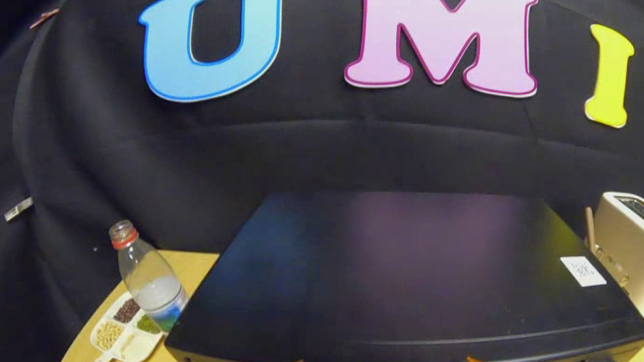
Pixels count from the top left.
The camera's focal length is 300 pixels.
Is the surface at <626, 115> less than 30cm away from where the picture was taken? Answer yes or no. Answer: No.
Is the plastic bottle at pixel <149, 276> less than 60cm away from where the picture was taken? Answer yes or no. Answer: Yes.
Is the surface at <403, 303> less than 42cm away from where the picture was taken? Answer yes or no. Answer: Yes.
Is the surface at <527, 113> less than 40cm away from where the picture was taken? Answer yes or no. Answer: No.
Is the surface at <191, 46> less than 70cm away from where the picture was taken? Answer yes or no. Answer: Yes.
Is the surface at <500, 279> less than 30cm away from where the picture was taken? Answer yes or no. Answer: Yes.
